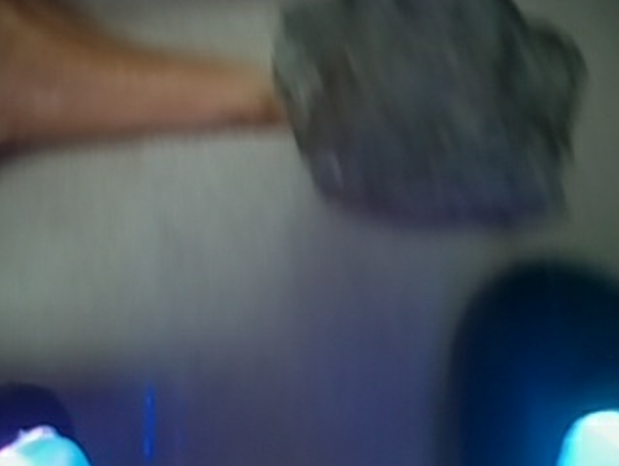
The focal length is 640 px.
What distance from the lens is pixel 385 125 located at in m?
0.065

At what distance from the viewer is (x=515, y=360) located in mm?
88

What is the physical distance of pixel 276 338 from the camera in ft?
0.285

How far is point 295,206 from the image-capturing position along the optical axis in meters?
0.086

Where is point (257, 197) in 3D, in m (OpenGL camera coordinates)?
(-0.007, 0.005, -0.086)

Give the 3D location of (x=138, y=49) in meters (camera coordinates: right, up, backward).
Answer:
(-0.022, 0.023, -0.080)

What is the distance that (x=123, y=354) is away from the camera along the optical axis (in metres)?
0.086

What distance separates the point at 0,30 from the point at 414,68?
4.7cm

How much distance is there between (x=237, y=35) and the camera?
0.272 ft

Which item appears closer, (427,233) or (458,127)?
(458,127)

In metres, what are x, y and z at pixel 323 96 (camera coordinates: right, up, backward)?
(0.001, 0.015, -0.069)

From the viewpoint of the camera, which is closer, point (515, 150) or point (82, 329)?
point (515, 150)

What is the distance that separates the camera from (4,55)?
71 mm

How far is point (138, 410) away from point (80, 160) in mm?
35

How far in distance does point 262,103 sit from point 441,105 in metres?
0.027

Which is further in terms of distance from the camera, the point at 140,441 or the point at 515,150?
the point at 140,441

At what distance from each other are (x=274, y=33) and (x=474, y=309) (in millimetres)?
46

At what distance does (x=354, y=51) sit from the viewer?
0.066 metres

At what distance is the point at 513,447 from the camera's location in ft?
0.290

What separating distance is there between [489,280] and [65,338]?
0.190 feet
